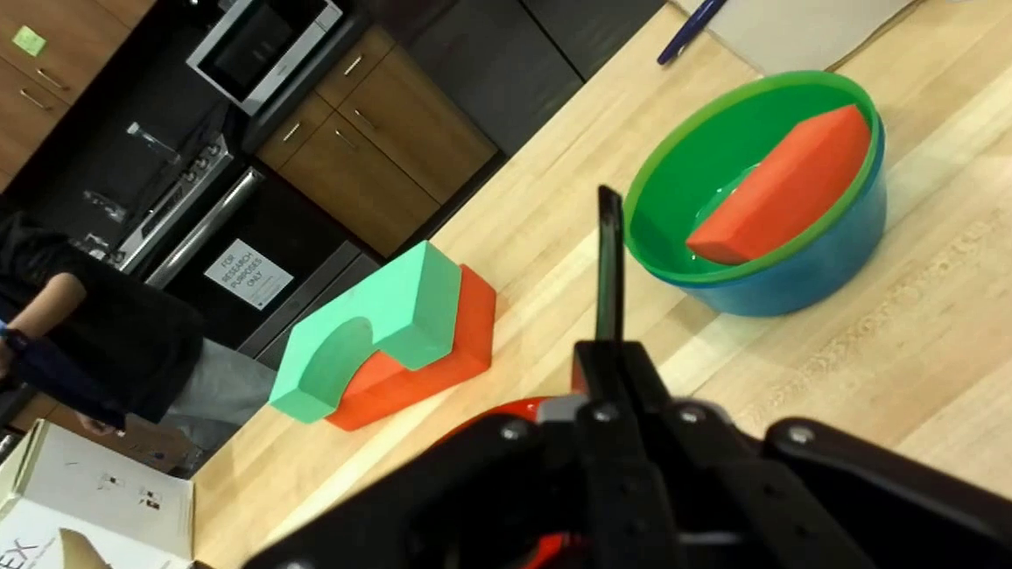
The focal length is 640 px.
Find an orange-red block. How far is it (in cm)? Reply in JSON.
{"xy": [785, 188], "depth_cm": 26.8}
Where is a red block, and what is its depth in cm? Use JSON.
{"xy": [470, 332], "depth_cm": 43.3}
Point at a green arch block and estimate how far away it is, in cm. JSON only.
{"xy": [375, 323], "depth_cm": 41.7}
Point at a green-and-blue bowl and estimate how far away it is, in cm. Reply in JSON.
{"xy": [778, 288], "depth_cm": 28.0}
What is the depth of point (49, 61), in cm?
232.9
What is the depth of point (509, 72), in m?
2.369
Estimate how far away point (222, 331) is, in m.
2.842
